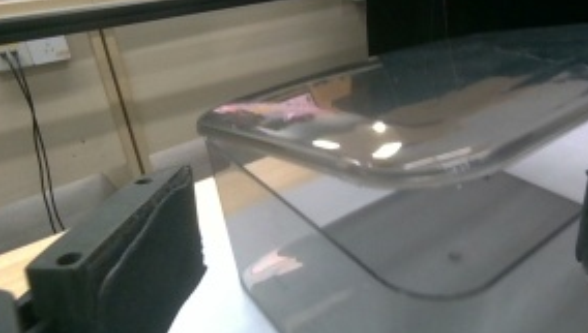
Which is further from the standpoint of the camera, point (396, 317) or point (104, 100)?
point (104, 100)

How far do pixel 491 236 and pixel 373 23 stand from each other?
1.15 meters

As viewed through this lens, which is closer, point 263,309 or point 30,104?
point 263,309

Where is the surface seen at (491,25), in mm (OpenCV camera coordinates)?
(641, -457, 1384)

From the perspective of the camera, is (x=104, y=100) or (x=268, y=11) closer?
(x=104, y=100)

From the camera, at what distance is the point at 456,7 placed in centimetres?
132.7

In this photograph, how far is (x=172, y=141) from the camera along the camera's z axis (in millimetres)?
1510

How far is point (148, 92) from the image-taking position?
1.41 metres

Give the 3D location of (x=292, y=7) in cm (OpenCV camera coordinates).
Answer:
(0.0, -55.4, 155.7)

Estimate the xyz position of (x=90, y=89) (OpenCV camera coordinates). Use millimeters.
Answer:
(-556, -212, 1301)

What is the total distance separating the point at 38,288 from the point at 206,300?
20.7 cm

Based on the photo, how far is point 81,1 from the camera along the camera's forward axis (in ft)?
4.01

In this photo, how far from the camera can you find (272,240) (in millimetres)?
192

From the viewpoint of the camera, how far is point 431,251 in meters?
0.28

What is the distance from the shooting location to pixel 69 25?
0.89 metres

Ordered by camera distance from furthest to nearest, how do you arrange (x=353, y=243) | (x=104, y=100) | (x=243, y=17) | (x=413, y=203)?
(x=243, y=17), (x=104, y=100), (x=413, y=203), (x=353, y=243)

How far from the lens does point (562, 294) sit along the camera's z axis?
6.11 inches

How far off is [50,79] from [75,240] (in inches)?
52.17

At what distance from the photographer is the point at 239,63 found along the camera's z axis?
152.8cm

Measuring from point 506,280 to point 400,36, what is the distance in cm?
136.7

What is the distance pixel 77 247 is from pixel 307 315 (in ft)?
0.44

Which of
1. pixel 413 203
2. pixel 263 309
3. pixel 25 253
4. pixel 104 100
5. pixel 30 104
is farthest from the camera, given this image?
pixel 104 100
